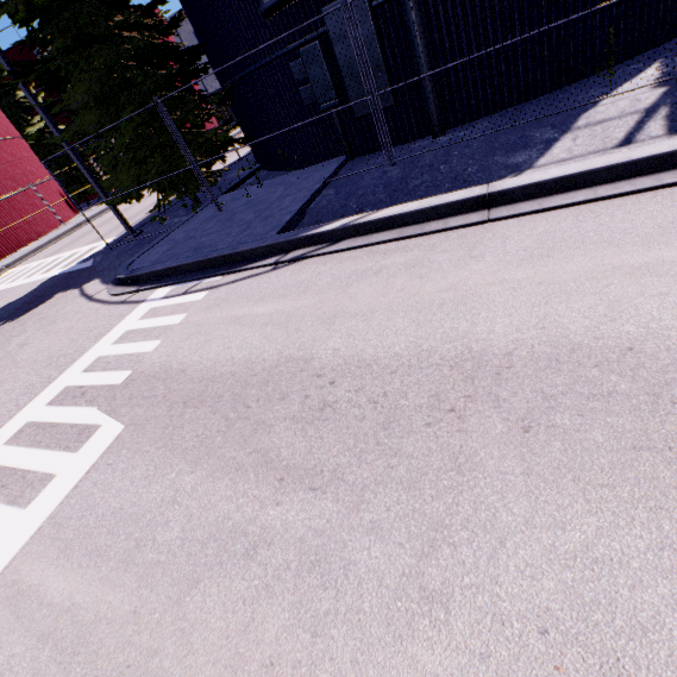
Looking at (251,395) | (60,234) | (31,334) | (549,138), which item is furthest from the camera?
(60,234)

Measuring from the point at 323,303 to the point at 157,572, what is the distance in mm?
3431

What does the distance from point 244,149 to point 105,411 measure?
24287 millimetres

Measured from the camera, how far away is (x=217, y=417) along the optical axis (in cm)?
420

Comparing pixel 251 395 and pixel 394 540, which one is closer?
pixel 394 540

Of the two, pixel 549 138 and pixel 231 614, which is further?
pixel 549 138

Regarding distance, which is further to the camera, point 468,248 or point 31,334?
point 31,334

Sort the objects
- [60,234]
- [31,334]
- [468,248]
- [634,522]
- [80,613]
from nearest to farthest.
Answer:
[634,522], [80,613], [468,248], [31,334], [60,234]

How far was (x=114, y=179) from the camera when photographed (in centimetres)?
1340

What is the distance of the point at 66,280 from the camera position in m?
13.1

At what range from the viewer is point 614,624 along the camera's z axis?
1.79 m

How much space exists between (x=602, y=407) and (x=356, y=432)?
73.2 inches

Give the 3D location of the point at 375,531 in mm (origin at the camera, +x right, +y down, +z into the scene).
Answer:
(253, 1303, 2578)

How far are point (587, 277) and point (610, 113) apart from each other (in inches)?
197

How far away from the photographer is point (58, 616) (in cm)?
302

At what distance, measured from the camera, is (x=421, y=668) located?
1950mm

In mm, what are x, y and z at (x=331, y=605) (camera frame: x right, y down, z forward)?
(-40, 1625, 2338)

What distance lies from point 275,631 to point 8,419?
20.2 ft

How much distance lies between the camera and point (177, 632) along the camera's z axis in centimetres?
257

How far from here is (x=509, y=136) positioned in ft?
24.3

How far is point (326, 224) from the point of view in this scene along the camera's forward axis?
6.86 meters

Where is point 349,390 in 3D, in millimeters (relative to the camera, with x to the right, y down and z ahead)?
(110, 512, 3731)

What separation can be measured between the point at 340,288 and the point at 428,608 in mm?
3994
